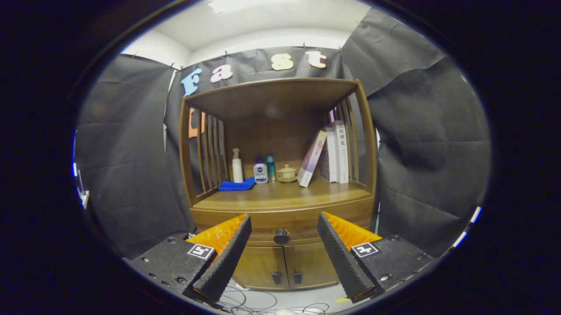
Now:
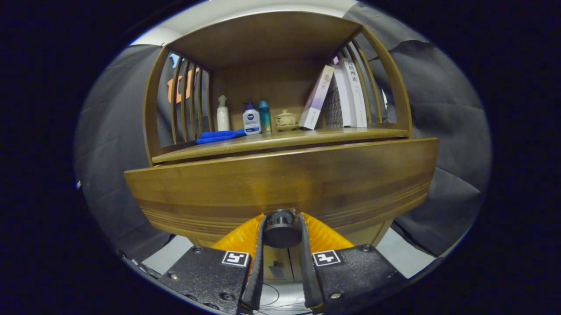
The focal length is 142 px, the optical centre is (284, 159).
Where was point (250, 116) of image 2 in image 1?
[260, 169]
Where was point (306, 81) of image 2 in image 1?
[305, 134]
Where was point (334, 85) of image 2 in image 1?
[326, 148]
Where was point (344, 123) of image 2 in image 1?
[331, 180]
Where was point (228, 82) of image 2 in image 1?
[239, 131]
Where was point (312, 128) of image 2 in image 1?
[306, 186]
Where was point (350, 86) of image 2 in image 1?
[338, 149]
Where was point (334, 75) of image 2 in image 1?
[326, 139]
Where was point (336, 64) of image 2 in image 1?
[330, 126]
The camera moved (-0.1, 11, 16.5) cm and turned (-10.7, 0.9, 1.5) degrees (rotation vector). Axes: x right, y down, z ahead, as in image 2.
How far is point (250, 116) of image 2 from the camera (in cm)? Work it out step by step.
Match in image 1: (260, 169)
Lens distortion: too large to triangulate
Depth by eye ≈ 50.4 cm
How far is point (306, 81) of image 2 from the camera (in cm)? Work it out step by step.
Match in image 1: (305, 134)
Lens distortion: too large to triangulate
Depth by eye ≈ 51.1 cm
